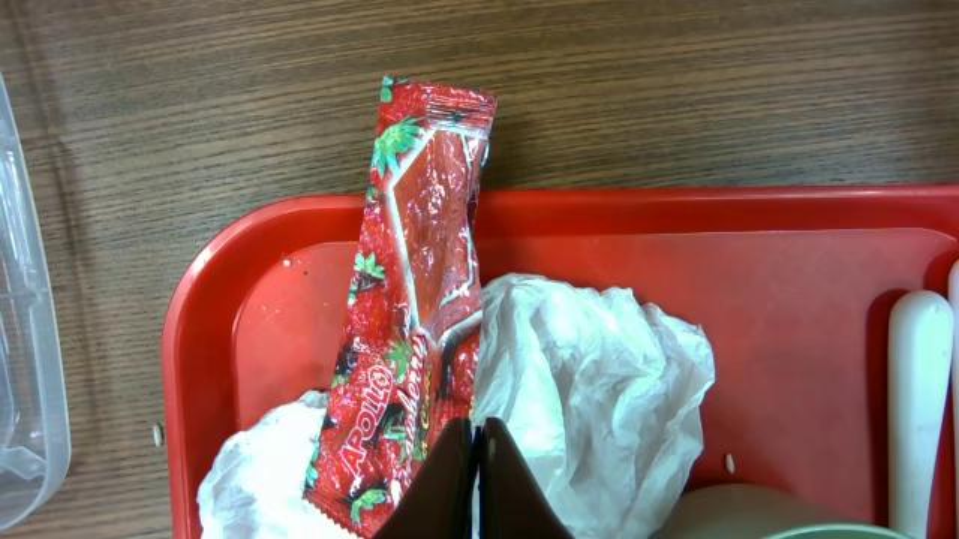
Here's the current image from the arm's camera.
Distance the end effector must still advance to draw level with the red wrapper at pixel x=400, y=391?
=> 3.2 centimeters
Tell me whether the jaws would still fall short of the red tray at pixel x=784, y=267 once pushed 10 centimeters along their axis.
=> no
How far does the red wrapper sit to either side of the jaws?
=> left by 2.0 centimeters
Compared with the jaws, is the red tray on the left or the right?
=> right
